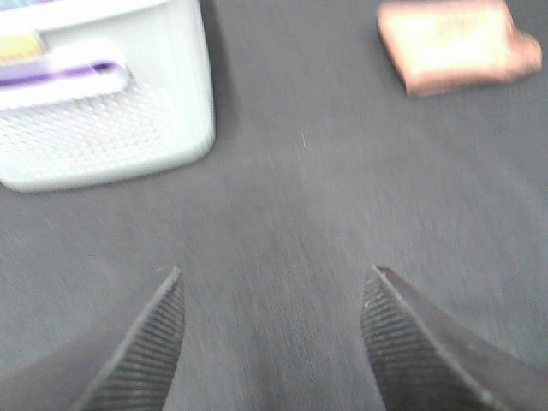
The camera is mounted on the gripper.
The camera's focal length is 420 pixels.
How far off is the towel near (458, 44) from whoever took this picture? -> around 51.5 centimeters
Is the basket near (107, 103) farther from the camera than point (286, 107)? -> no
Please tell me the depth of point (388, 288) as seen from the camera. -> around 10.2 centimeters
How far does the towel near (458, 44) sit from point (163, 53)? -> around 36.1 centimeters
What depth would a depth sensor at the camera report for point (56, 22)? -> around 29.4 centimeters
